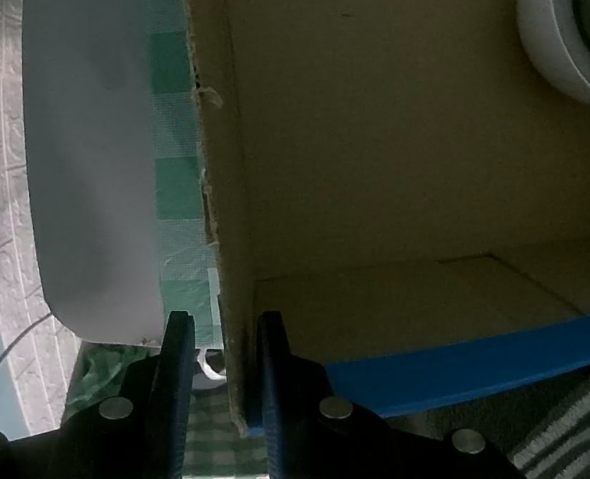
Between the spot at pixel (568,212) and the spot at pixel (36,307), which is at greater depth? The spot at pixel (36,307)
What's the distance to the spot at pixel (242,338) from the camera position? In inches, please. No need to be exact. 4 in
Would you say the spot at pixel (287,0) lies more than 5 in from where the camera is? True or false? True
